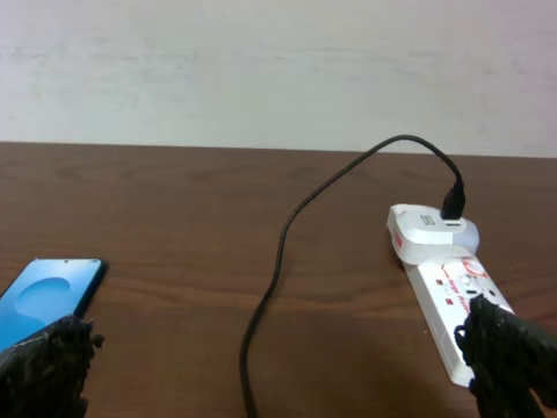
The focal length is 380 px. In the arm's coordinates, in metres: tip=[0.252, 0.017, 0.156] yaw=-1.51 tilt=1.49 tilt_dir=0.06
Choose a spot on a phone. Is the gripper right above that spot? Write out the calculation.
Phone: at (48, 295)
Going straight down, the gripper lands: below the image
Error right in the image ≈ -0.188 m
Error up in the image ≈ 0.177 m
Image right, in the arm's axes = (cos(yaw), sin(yaw)) = (cos(-1.51), sin(-1.51)) = (0.061, -0.998)
Image up, in the arm's axes = (-sin(yaw), cos(yaw)) = (0.998, 0.061)
Move = error right × image right + error up × image up = -0.188 × (0.061, -0.998) + 0.177 × (0.998, 0.061) = (0.165, 0.198) m
Goal = tip + move = (0.252, 0.017) + (0.165, 0.198) = (0.417, 0.215) m
Length of the move = √(0.165² + 0.198²) = 0.258 m
Lined up (within 0.02 m)? 0.258 ≥ 0.02, so no
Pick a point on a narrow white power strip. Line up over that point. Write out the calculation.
Narrow white power strip: at (434, 243)
Going straight down, the gripper lands: below the image
Error right in the image ≈ 0.143 m
Error up in the image ≈ 0.200 m
Image right, in the arm's axes = (cos(yaw), sin(yaw)) = (cos(-1.51), sin(-1.51)) = (0.061, -0.998)
Image up, in the arm's axes = (-sin(yaw), cos(yaw)) = (0.998, 0.061)
Move = error right × image right + error up × image up = 0.143 × (0.061, -0.998) + 0.200 × (0.998, 0.061) = (0.208, -0.131) m
Goal = tip + move = (0.252, 0.017) + (0.208, -0.131) = (0.460, -0.114) m
Length of the move = √(0.208² + (-0.131)²) = 0.246 m
Lined up before the move (within 0.02 m)? 0.246 ≥ 0.02, so no
